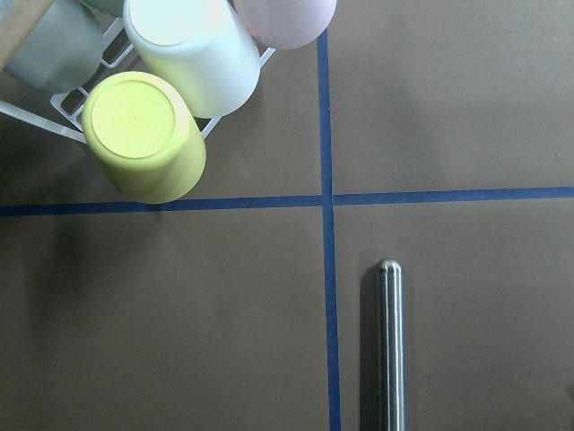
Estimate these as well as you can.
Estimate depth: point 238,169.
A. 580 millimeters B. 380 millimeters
B
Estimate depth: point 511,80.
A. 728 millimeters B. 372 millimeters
B
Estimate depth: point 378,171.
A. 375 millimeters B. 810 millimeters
A
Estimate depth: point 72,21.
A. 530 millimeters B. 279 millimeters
B
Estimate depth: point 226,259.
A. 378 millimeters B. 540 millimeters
A
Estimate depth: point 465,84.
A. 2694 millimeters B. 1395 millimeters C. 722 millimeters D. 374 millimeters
D
